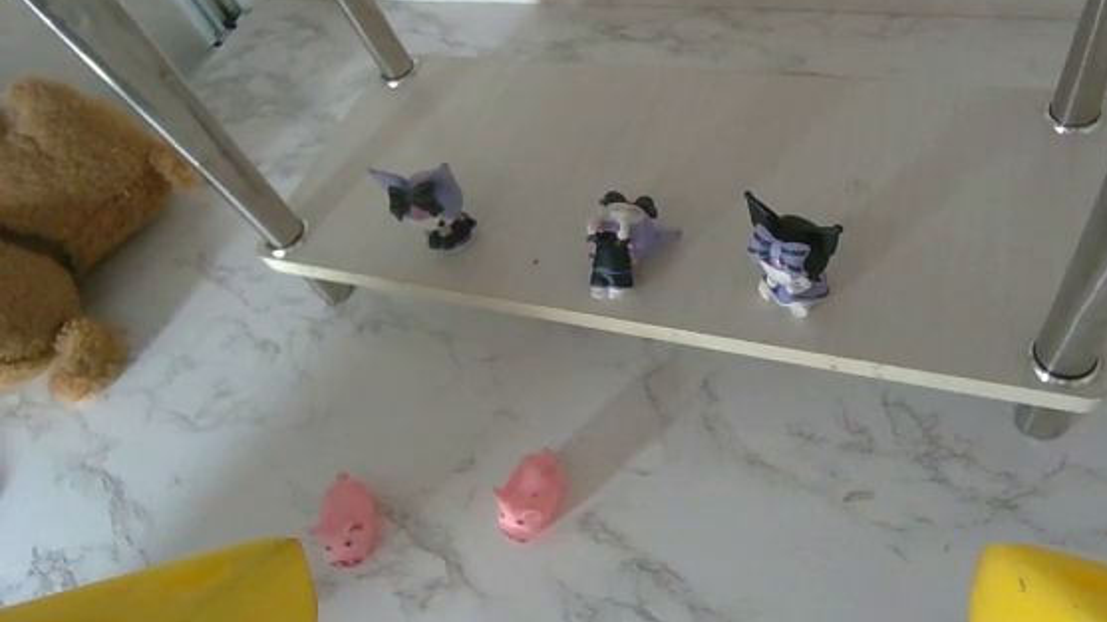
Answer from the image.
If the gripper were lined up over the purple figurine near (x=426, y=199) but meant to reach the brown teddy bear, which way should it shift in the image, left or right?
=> left
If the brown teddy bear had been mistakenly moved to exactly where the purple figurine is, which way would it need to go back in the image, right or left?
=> left
